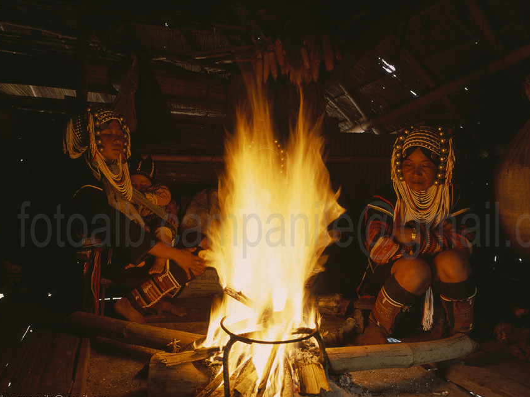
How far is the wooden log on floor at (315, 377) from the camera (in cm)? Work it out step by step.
Opposite edges: (298, 381), (328, 381)
Real size ~ 19.1 cm
Apparent size = 328 - 298 = 30 px
Focal length ~ 350 px
Depth = focal length * real size / apparent size = 350 * 19.1 / 30 = 222.8 cm
